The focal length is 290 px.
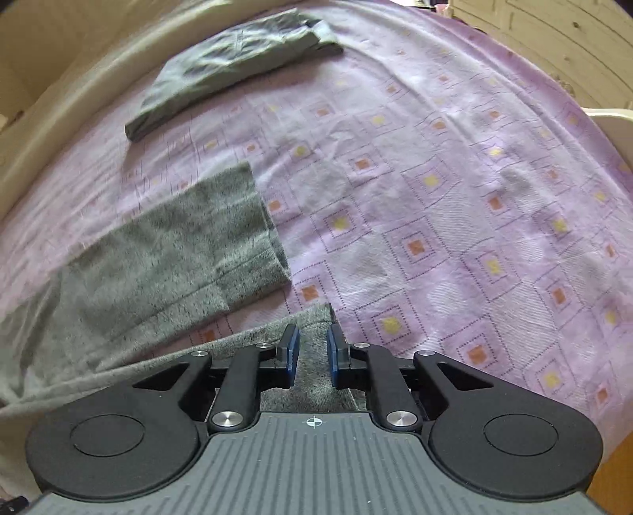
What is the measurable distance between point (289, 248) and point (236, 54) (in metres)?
0.340

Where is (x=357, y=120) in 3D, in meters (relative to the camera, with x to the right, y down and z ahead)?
(0.043, -0.141, 0.262)

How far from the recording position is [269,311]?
8.09 inches

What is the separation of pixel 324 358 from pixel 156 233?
0.679 feet

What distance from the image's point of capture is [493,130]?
0.733 ft

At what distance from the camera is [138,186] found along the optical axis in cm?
31.8

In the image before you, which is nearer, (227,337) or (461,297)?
(461,297)

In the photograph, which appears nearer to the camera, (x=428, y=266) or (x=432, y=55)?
(x=428, y=266)

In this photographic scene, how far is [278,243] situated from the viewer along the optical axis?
0.227 meters

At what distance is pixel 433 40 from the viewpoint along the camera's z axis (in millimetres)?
303

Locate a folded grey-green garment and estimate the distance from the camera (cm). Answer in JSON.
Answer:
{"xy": [234, 67], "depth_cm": 32.9}

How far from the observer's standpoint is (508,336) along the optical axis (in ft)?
0.505

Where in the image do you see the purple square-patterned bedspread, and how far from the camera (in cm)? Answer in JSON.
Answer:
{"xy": [455, 190], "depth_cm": 20.7}

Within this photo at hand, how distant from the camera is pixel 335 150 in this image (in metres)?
0.252

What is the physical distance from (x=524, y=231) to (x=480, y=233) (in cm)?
4.0

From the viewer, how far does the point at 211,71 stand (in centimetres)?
33.6

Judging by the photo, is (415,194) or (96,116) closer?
(415,194)

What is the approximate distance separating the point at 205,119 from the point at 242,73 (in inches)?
3.32

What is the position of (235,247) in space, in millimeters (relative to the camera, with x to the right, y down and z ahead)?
(-62, -14, 230)
